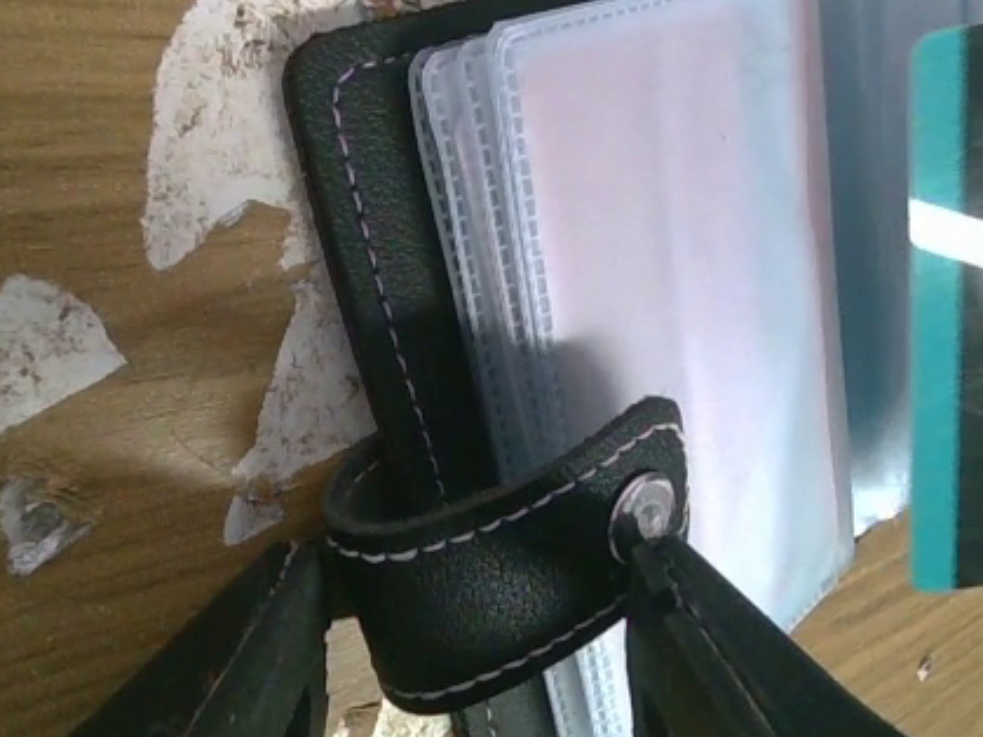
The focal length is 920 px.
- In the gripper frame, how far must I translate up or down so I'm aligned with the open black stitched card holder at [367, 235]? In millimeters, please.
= 35 up
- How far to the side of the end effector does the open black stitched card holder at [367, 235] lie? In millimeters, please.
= 11 to the left
